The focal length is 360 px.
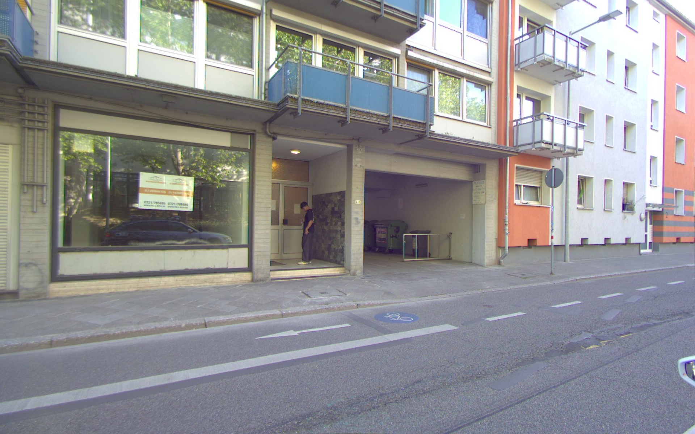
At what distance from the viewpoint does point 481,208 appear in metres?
12.2

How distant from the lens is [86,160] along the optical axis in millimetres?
10807

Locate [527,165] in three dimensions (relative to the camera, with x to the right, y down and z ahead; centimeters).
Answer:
(659, -193, 1326)

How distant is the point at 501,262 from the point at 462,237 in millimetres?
1540

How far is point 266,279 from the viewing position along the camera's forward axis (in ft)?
27.1

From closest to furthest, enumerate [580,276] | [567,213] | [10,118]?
[10,118]
[580,276]
[567,213]

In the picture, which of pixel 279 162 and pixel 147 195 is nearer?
pixel 147 195

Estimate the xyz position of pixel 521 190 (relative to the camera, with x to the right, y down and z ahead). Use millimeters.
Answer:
(6489, -1060, 13533)

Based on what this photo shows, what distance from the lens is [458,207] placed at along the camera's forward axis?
13.3 meters

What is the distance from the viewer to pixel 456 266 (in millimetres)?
11191

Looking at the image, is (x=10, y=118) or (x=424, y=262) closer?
(x=10, y=118)

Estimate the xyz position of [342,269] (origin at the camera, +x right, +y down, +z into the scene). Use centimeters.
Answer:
(-20, 130, 964)

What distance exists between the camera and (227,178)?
32.8 ft

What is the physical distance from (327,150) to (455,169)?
464 cm

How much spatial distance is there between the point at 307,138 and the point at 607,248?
15.2m

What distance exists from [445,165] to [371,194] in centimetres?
666

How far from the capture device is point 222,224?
427 inches

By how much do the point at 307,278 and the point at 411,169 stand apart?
495cm

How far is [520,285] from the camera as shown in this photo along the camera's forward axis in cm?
893

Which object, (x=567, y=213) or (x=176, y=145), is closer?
(x=176, y=145)

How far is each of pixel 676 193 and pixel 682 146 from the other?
2.59 meters

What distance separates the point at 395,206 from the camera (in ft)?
54.2

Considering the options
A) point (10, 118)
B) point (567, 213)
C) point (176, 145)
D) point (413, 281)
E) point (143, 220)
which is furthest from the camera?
point (143, 220)
